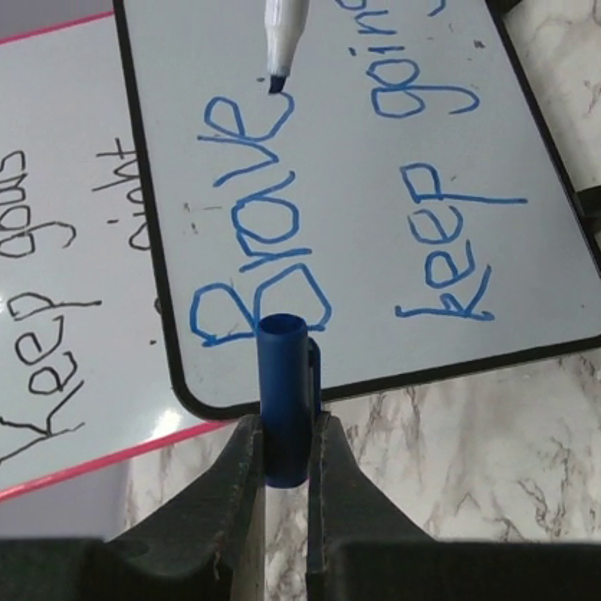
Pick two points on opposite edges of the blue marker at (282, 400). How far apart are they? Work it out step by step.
True size ≈ 1.4 cm
Endpoints: (261, 402), (320, 399)
Size in pixels = √((320 − 261)² + (402 − 399)²) = 59 px
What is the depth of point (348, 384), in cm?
26.5
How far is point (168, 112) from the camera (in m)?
0.302
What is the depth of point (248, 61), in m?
0.318
